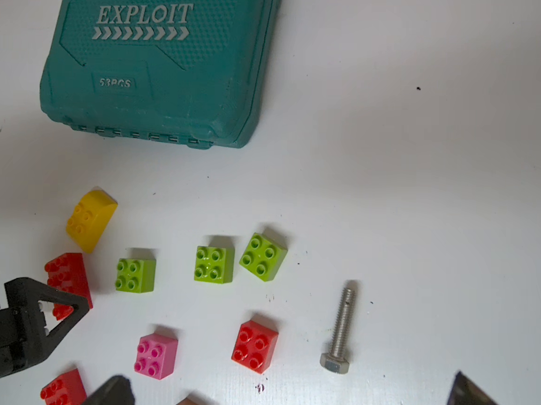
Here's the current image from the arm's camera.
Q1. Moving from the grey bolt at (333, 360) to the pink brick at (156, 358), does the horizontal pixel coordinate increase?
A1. No.

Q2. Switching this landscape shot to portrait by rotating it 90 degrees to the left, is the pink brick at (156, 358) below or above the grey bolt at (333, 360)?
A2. Below.

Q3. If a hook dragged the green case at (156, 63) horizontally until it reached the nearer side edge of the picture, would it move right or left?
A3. Left.

